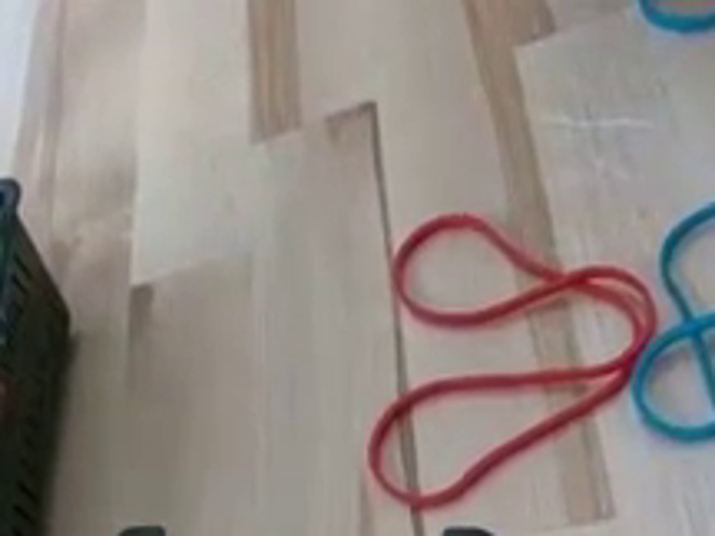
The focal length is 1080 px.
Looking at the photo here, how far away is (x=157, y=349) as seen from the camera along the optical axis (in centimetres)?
32.2

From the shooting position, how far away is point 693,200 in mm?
283

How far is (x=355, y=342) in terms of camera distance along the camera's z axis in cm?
29.6

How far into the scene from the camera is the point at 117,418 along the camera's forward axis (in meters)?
0.311

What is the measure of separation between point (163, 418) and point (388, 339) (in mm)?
69

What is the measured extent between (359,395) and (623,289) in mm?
71

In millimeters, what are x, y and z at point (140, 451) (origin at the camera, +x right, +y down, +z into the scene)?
(-63, 53, 301)

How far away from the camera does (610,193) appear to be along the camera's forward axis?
294 mm

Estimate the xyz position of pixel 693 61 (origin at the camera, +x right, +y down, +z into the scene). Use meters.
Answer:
(0.088, -0.054, 0.310)

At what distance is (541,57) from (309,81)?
7.7 cm

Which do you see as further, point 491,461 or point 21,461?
point 21,461

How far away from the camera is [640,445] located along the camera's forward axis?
0.250 m

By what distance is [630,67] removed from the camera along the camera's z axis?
1.038ft

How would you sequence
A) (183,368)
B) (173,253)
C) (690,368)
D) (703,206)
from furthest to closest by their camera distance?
(173,253), (183,368), (703,206), (690,368)

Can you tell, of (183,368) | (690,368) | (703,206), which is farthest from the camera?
(183,368)

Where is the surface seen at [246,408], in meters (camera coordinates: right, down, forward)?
(-0.031, 0.039, 0.296)

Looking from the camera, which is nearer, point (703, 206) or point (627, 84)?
point (703, 206)

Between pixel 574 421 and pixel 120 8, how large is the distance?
269 mm

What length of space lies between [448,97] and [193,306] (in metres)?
0.099

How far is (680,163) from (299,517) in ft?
0.435

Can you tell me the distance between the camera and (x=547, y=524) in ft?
0.807

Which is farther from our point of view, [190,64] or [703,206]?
[190,64]

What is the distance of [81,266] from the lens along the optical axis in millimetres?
356
